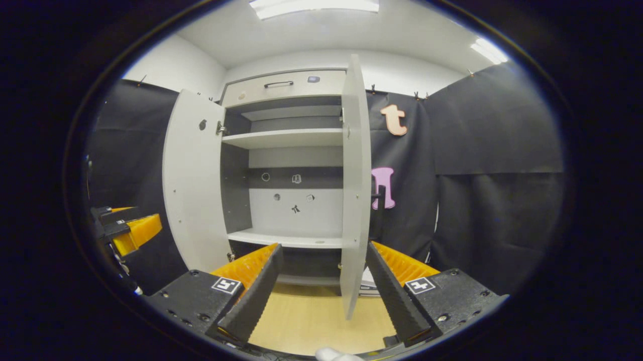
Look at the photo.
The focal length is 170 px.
[INFO] further back: point column 319, row 162 or point column 421, row 122: Point column 421, row 122
[INFO] nearer item, point column 332, row 89 vs point column 360, row 181: Point column 360, row 181
[INFO] measured depth of point column 364, row 94: 243 mm
[INFO] point column 302, row 190 distance from viewpoint: 836 mm
[INFO] estimated depth of point column 363, row 152: 252 mm
